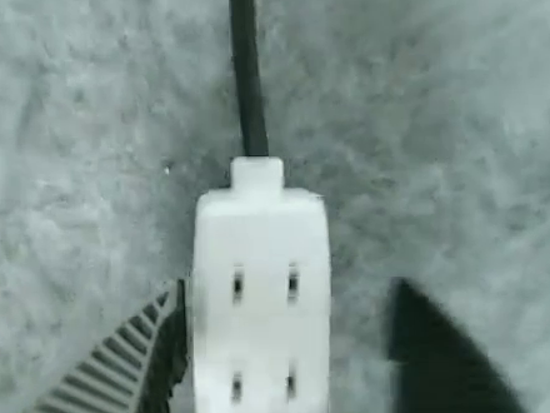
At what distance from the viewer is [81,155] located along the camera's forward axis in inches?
5.06

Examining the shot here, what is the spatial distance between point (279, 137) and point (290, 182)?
0.01m

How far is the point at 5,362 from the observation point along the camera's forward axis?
0.13 meters

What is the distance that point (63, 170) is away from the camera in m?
0.13

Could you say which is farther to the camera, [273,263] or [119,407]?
[273,263]

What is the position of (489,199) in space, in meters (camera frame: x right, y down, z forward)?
(0.055, -0.002, 0.149)

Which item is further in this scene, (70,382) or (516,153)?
(516,153)

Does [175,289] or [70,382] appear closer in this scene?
[70,382]

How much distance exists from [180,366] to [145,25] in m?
0.07

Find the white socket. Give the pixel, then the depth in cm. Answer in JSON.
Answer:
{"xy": [260, 234], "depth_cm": 12.0}

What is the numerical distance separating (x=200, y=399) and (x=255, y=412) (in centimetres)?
1.2

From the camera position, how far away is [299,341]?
123mm

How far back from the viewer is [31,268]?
0.430ft

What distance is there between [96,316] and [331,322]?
0.06 metres

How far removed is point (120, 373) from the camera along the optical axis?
9.3 cm

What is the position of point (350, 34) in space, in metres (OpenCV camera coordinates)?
(0.018, -0.041, 0.135)

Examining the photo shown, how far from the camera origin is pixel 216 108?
132 millimetres

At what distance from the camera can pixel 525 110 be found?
0.15 m
